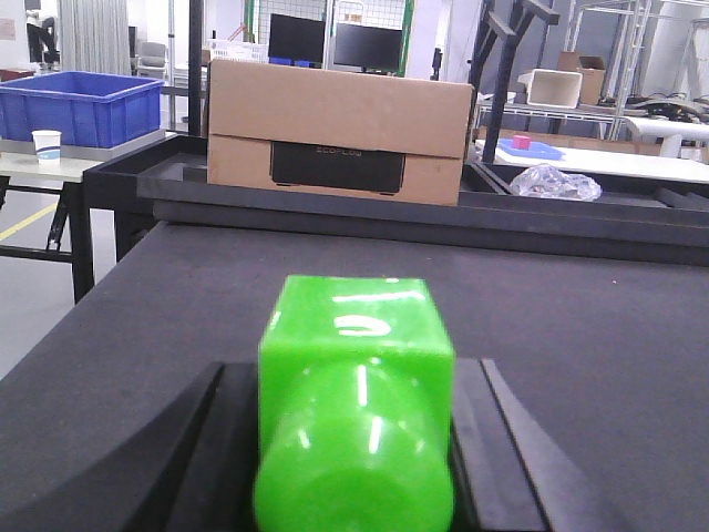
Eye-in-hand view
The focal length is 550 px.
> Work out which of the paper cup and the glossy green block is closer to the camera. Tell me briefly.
The glossy green block sits closer.
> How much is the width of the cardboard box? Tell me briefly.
Around 210 millimeters, I'd say.
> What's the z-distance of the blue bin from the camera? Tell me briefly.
Roughly 1449 millimeters from the viewpoint.
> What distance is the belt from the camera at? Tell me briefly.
Its depth is about 738 millimeters.
